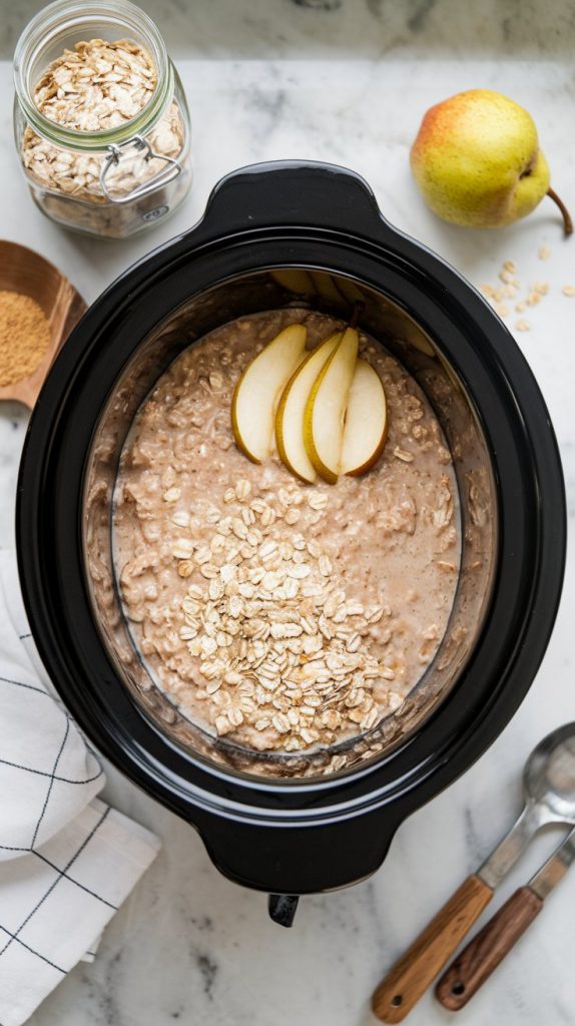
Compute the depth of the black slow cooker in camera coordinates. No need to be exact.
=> 78 centimetres
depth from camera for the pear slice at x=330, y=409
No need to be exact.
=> 84 centimetres
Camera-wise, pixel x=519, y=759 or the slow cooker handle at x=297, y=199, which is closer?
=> the slow cooker handle at x=297, y=199
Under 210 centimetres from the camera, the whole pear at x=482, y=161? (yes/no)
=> yes
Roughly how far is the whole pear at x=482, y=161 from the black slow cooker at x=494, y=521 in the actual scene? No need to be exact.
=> 22 centimetres
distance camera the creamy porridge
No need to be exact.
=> 84 centimetres
